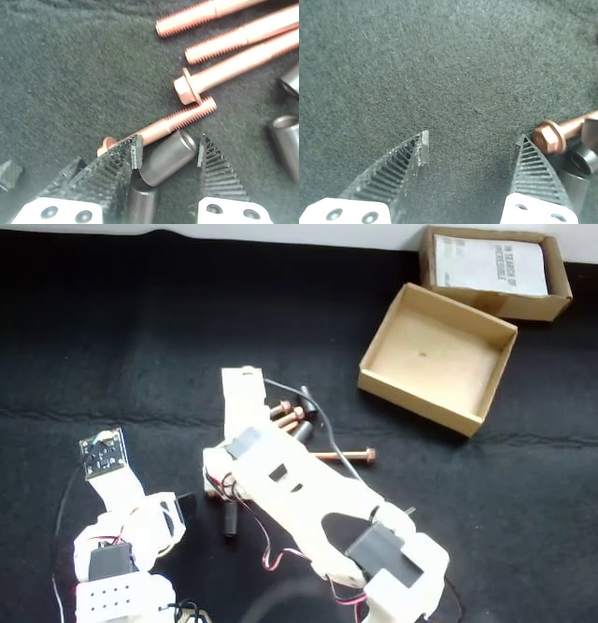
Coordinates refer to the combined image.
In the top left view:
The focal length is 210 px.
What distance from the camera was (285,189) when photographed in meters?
0.13

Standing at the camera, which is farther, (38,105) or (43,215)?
(38,105)

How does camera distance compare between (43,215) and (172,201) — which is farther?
(172,201)

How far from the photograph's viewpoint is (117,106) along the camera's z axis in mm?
136

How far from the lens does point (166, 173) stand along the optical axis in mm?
128

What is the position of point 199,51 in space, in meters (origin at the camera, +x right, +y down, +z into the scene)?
(0.026, -0.029, 0.109)

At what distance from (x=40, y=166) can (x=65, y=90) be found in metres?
0.07

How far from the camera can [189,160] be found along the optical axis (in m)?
0.12

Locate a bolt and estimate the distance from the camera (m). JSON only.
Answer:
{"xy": [159, 127], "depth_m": 0.127}

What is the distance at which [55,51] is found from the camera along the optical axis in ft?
0.43

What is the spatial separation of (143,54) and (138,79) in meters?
0.01

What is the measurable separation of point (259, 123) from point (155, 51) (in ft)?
0.23

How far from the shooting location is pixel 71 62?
132 millimetres

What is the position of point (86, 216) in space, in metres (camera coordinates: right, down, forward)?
(-0.021, 0.037, 0.074)

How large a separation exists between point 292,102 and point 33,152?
0.17 m

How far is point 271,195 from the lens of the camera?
131mm

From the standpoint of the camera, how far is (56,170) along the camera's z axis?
0.520ft

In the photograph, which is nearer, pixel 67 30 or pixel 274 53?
pixel 274 53
